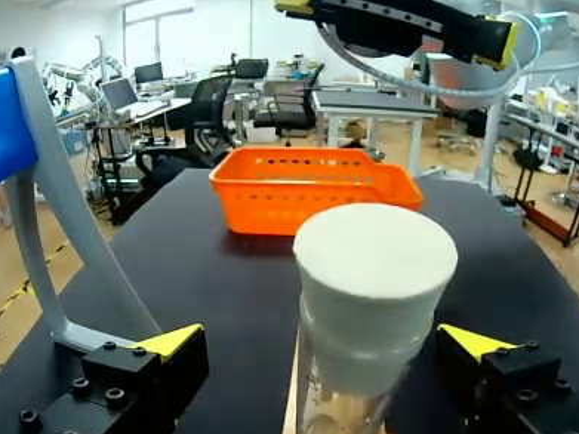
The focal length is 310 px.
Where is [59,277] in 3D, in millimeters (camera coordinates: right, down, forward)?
(-1388, 360, 1495)

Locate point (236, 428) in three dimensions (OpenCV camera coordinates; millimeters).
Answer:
(-46, 168, 208)

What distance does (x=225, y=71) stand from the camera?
3.90m

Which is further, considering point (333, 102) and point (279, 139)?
point (279, 139)

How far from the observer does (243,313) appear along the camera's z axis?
32.4 centimetres

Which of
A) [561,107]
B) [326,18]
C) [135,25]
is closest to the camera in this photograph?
[326,18]

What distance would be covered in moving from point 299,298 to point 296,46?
503.1 cm

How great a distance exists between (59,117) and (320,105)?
264.4 centimetres

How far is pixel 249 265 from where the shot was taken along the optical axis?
39.5cm

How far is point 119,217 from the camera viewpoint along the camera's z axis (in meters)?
2.06

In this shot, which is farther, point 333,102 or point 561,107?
point 561,107

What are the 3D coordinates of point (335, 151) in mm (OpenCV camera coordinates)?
(77, -110, 520)

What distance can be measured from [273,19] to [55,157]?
523.7 centimetres

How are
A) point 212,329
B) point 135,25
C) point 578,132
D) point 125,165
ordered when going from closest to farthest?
point 212,329
point 578,132
point 125,165
point 135,25

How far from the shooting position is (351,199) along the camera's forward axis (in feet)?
1.31

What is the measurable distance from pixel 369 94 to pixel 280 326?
7.248 feet

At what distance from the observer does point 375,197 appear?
394 mm

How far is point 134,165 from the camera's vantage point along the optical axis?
7.521ft

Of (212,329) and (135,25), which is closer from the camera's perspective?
(212,329)

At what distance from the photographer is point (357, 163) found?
52.6cm

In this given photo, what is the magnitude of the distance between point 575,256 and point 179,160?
261.2 centimetres

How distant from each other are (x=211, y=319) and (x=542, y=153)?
4741mm

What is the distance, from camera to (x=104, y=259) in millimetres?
192
